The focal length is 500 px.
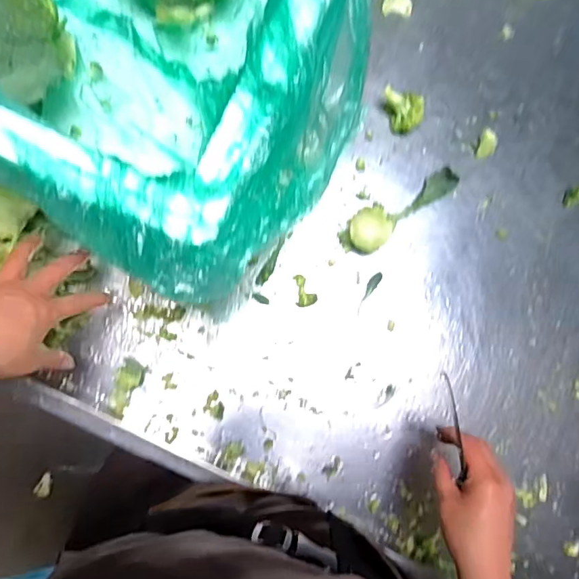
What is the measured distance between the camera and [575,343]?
2.017ft

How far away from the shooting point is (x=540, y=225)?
62.4 centimetres

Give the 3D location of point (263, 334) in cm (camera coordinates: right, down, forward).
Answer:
(-2.8, 5.4, 60.1)

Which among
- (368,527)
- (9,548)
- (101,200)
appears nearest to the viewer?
(101,200)

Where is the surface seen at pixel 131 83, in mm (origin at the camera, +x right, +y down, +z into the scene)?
(-174, -230, 585)

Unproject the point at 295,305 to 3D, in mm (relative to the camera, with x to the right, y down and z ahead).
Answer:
(10, 19, 601)

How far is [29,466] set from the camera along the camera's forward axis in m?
1.268

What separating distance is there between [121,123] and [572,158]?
552mm

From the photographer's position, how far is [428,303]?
23.96 inches

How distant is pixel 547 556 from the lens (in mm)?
590

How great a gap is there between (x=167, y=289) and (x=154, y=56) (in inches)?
12.99

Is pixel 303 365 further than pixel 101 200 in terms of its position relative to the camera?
Yes

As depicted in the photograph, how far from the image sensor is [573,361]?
611mm

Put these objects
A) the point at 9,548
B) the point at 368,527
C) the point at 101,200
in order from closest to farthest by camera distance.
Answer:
the point at 101,200 < the point at 368,527 < the point at 9,548

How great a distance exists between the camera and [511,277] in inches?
24.39

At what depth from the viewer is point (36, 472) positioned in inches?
49.83

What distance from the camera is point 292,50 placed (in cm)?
35.9

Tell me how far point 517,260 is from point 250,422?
1.271 ft

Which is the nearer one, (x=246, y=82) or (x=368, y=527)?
(x=246, y=82)

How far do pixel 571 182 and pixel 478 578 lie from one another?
48.2 centimetres

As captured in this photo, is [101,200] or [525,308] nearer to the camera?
[101,200]

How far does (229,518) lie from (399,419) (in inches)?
10.30

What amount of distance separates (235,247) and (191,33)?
0.343 meters
